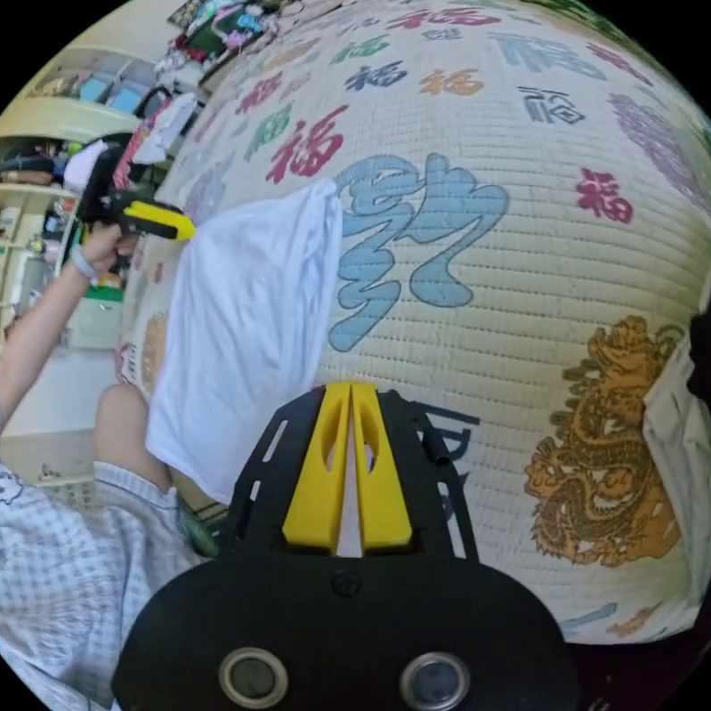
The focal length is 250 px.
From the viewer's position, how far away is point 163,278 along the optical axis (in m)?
0.485

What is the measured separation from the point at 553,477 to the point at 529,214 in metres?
0.200

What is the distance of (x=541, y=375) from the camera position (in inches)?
5.85

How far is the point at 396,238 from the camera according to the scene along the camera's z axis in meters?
0.207

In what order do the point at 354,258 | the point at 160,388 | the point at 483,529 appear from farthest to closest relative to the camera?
the point at 160,388 > the point at 354,258 > the point at 483,529

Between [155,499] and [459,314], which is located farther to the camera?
[155,499]

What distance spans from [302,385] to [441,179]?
230mm

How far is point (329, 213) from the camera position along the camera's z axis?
0.796 feet

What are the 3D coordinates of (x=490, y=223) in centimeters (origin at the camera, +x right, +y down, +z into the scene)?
(10.6, -10.7, 17.0)

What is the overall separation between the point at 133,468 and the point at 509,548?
2.374ft

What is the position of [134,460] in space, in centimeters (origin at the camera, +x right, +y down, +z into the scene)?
(-54.0, 23.4, 42.5)

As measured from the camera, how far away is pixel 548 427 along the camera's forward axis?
14.2 cm

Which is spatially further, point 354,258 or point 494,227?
point 354,258

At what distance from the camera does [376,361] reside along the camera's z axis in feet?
0.683

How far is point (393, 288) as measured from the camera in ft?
0.674

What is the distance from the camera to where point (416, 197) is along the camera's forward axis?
0.200 meters

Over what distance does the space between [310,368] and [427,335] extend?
0.113 m

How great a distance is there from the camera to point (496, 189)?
0.167 meters

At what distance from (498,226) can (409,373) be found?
0.457ft

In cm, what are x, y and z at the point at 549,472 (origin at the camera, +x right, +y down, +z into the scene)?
(14.4, 7.9, 13.6)

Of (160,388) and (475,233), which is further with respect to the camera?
(160,388)

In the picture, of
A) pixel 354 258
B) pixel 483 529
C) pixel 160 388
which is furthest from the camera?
pixel 160 388

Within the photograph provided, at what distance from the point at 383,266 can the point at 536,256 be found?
12.4cm
